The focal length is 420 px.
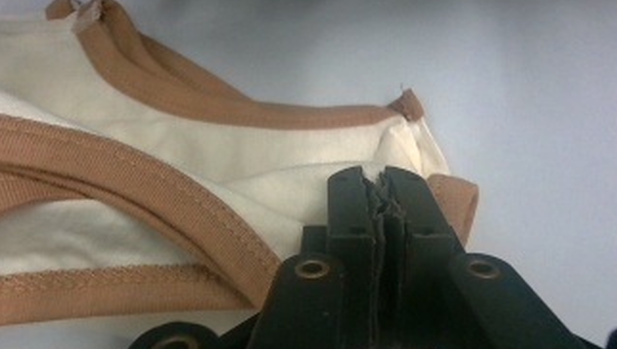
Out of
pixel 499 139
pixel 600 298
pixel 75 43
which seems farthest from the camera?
pixel 75 43

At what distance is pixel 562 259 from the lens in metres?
0.135

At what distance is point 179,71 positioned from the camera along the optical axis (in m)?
0.177

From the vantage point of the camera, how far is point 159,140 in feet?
0.541

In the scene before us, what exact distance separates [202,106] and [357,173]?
80 millimetres

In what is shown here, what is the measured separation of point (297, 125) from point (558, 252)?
0.340 feet

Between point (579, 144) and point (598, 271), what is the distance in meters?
0.049

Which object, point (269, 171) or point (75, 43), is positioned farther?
point (75, 43)

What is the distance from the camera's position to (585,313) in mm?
127

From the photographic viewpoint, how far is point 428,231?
0.081 metres

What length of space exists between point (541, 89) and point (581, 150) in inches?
1.19

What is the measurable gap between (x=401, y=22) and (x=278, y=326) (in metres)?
0.159

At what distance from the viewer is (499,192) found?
147mm

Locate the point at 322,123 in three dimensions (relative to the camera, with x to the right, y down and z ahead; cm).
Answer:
(0.6, -1.9, 16.2)

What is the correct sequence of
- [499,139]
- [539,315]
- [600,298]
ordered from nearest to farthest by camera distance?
1. [539,315]
2. [600,298]
3. [499,139]

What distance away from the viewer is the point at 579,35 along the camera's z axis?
0.177 metres

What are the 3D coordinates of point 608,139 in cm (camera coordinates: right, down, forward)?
(11.7, -1.4, 15.5)

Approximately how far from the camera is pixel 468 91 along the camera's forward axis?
16.7 cm

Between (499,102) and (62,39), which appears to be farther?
(62,39)

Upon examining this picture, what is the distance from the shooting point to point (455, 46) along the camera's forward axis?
0.579 ft

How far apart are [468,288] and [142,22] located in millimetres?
182

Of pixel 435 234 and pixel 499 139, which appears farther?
pixel 499 139

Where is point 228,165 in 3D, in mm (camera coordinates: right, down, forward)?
(-30, -3, 158)
